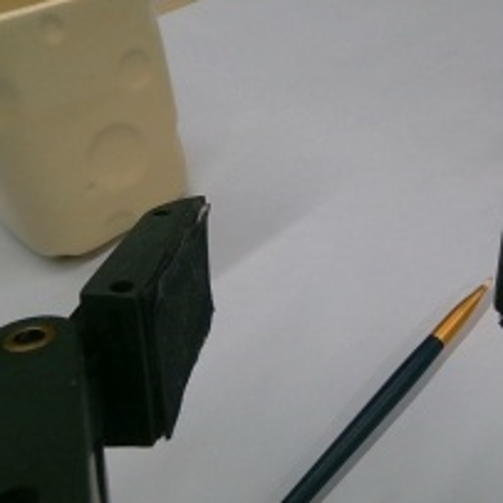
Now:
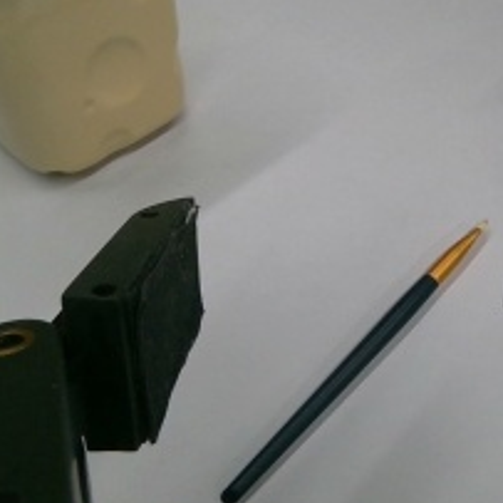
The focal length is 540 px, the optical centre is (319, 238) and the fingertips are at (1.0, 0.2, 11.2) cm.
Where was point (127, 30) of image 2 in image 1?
[125, 117]
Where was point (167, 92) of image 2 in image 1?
[168, 175]
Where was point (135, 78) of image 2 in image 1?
[134, 161]
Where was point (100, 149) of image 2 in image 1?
[105, 231]
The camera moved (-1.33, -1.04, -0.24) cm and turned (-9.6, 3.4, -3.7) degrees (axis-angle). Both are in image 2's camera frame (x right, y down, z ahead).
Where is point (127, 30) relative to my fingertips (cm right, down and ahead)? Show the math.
Match in image 1: (125, 117)
Lens distortion: small
Without the rotation = (125, 117) rotated by (9.6, -3.4, 3.7) degrees = (88, -2)
Disparity in x = 88 - 127 = -39 px
Pixels from centre = 88 - 319 = -231 px
Depth = (focal length * move right - pixels from centre * move ahead) / disparity = (540 * (-1.33) - (-231) * (-0.24)) / (-39) = (-718.2 - 55.44) / (-39) = -773.64 / (-39) = 19.8 cm
Right of the camera = (x - centre x) * depth / focal length = (127 - 319) * 19.8 / 540 = -7.0 cm
Down from the camera = (y - centre y) * depth / focal length = (30 - 238) * 19.8 / 540 = -7.6 cm
Offset = (right, down, depth) - fingertips = (-7.0, -7.6, 19.8) - (1.0, 0.2, 11.2) = (-8.0, -7.8, 8.6) cm
Is that point where the fingertips would close? no
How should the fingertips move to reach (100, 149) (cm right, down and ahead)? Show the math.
Match in image 1: (105, 231)
Lens distortion: small
Without the rotation = (105, 231) rotated by (9.6, -3.4, 3.7) degrees = (66, 122)
Disparity in x = 66 - 100 = -34 px
Pixels from centre = 66 - 319 = -253 px
Depth = (focal length * move right - pixels from centre * move ahead) / disparity = (540 * (-1.33) - (-253) * (-0.24)) / (-34) = (-718.2 - 60.72) / (-34) = -778.92 / (-34) = 22.9 cm
Right of the camera = (x - centre x) * depth / focal length = (100 - 319) * 22.9 / 540 = -9.3 cm
Down from the camera = (y - centre y) * depth / focal length = (149 - 238) * 22.9 / 540 = -3.8 cm
Offset = (right, down, depth) - fingertips = (-9.3, -3.8, 22.9) - (1.0, 0.2, 11.2) = (-10.3, -4.0, 11.7) cm
Is that point where the fingertips would close? no
